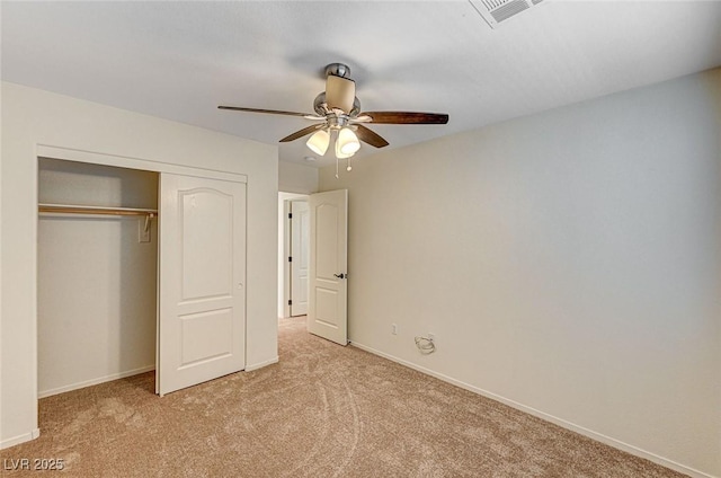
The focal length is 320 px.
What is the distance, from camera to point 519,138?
271 centimetres

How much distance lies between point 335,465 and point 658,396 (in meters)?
2.15

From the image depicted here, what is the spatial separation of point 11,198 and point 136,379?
1943 mm

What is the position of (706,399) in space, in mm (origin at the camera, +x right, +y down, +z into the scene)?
(2097, 972, 1924)

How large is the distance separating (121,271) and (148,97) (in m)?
1.77

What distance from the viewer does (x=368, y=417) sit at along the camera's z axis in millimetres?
2543

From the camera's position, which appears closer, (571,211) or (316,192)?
(571,211)

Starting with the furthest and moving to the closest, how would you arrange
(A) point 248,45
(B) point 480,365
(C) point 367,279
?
(C) point 367,279 → (B) point 480,365 → (A) point 248,45

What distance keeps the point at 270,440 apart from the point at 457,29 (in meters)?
2.78

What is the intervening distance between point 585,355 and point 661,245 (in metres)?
0.93

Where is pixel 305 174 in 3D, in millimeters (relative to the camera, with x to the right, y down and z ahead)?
(-792, -938, 4605)

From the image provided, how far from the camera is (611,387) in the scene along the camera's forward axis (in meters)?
2.25

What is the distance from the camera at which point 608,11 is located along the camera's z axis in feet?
4.79

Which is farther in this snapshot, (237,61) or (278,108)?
(278,108)

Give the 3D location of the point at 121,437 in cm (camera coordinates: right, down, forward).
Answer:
(-168, 139, 223)

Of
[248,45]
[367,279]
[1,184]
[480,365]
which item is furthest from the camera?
[367,279]

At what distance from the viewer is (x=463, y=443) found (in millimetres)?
2230

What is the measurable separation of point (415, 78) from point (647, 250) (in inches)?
75.4

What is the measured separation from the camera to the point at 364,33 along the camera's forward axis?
5.21 feet

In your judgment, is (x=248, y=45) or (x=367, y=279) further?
(x=367, y=279)

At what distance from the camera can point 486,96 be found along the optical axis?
7.65 ft

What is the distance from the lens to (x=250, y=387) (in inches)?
119

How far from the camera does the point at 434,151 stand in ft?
10.9
